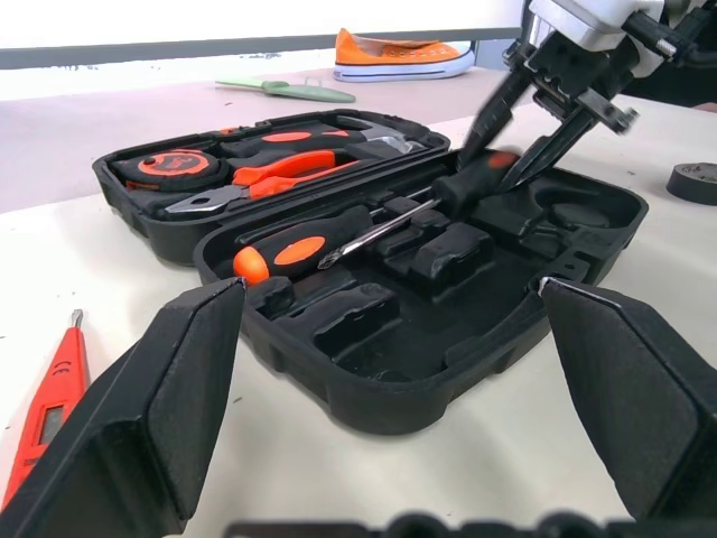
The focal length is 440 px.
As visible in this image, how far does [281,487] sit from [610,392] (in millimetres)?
96

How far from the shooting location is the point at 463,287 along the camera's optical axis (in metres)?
0.21

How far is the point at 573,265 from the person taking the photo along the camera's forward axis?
0.21m

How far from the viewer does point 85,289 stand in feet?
0.69

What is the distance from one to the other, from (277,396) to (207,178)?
0.538 ft

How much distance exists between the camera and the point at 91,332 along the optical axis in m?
0.19

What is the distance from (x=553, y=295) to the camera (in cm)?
9.8

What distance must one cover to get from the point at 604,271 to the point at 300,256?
15.0 cm

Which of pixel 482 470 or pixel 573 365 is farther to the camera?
pixel 482 470

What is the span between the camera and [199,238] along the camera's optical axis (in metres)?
0.22

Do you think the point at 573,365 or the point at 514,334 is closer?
the point at 573,365

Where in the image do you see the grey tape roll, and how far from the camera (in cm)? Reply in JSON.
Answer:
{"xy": [696, 182], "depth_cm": 33.0}

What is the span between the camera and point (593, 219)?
261mm

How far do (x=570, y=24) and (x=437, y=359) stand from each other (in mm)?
182

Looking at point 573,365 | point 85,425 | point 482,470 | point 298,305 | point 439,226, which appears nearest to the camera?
point 85,425

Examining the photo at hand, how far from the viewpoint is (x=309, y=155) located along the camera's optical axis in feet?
1.00

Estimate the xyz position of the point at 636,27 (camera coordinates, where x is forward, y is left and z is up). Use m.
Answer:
(0.215, -0.135, 0.118)

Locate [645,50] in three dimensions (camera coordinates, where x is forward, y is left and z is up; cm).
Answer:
(23.7, -15.4, 11.7)
